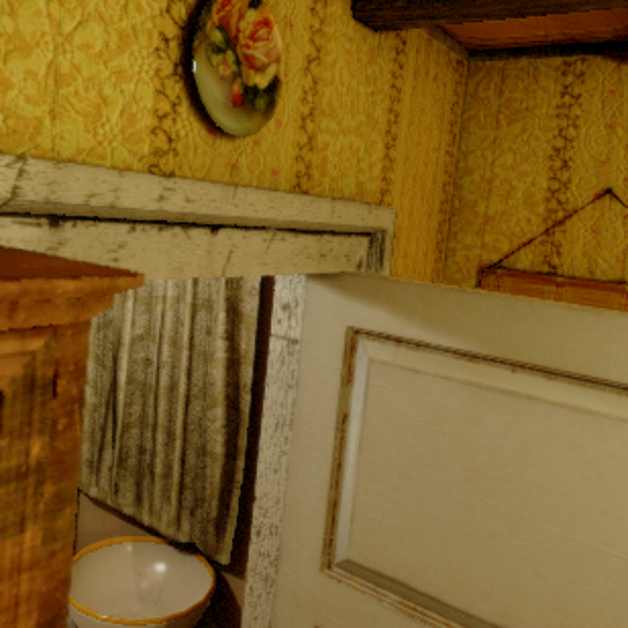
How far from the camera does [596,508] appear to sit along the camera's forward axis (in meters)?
1.50

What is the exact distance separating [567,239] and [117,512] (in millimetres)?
2715

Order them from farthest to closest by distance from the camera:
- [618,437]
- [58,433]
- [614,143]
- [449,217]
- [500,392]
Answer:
[449,217]
[614,143]
[500,392]
[618,437]
[58,433]

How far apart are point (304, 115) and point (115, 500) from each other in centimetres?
255

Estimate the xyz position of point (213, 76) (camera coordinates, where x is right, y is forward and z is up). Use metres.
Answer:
(-0.21, 1.27, 0.48)

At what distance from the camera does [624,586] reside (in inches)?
58.5

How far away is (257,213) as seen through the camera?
4.48 ft

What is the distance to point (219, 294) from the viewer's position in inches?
115

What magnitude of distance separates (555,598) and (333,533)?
22.6 inches

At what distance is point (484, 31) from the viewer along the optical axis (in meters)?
2.15

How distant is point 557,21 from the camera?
2.00 meters

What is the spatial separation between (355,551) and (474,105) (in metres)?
1.60

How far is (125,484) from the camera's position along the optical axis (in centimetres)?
337

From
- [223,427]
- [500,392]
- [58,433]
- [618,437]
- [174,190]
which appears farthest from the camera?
[223,427]

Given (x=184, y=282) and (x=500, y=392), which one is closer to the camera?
(x=500, y=392)

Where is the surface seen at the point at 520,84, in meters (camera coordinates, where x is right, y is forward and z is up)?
(0.72, 2.32, 0.82)

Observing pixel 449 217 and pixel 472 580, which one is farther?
pixel 449 217

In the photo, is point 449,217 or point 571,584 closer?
point 571,584

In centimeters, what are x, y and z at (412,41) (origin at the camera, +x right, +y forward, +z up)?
(30, 201, 86)

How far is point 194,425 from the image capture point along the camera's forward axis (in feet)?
10.4

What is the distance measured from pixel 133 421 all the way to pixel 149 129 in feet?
7.94

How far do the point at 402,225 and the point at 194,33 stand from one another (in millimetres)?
1106

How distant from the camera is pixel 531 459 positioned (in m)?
1.56
